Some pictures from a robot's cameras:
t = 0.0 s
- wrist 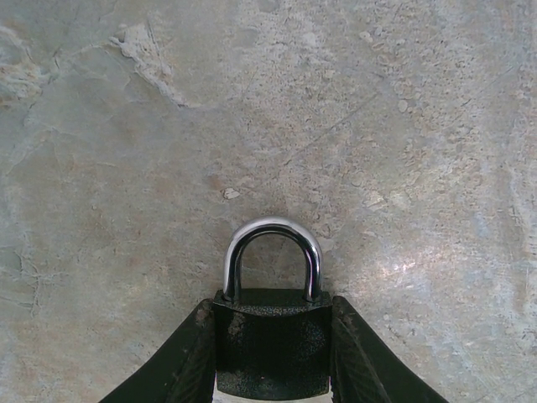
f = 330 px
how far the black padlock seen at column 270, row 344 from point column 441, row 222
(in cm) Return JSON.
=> {"estimate_cm": 5.8}
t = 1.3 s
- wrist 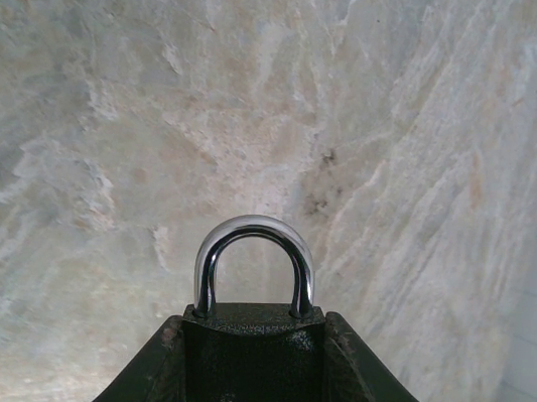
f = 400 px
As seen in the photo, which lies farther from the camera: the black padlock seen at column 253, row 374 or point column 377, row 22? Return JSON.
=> {"estimate": "point column 377, row 22"}
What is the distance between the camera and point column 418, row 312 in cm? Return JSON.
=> {"estimate_cm": 36.3}
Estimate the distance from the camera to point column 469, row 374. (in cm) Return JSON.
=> {"estimate_cm": 45.1}
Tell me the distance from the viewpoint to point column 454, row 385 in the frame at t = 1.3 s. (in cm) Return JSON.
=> {"estimate_cm": 43.2}
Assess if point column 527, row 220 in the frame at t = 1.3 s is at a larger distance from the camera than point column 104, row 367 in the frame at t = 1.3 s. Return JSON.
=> {"estimate": true}
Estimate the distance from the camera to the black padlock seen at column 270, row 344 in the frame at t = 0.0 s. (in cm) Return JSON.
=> {"estimate_cm": 8.7}
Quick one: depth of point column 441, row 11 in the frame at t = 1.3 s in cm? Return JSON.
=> {"estimate_cm": 31.5}
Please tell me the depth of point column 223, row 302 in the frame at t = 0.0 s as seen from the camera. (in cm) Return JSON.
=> {"estimate_cm": 8.9}
